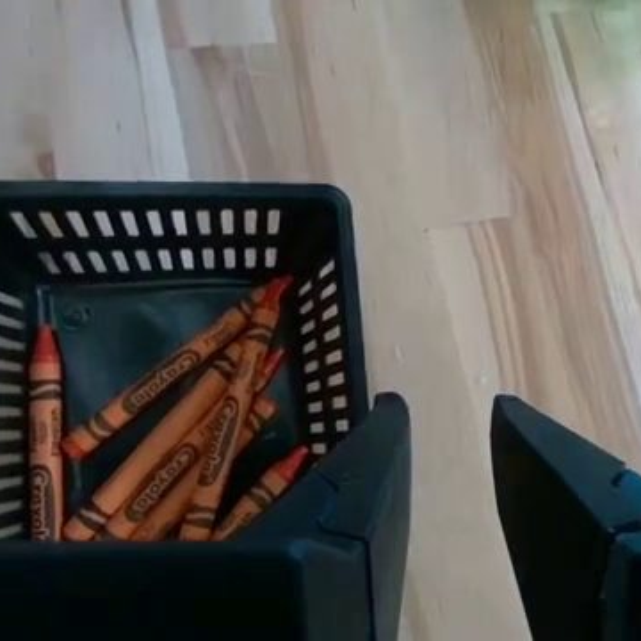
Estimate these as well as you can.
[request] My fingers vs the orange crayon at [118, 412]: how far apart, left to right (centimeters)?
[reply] That's 10.1 centimeters to the left.
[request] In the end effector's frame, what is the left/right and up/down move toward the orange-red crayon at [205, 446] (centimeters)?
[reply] Shift 7.6 centimeters to the left and 5.0 centimeters down.
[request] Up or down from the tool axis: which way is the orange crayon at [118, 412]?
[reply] In the gripper's own frame, pointing straight at the orange crayon at [118, 412] requires the gripper to move down.
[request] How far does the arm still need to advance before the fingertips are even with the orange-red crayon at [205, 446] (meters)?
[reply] It's 0.068 meters.
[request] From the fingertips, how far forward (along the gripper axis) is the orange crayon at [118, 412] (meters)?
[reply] Roughly 0.064 meters ahead of the tips.
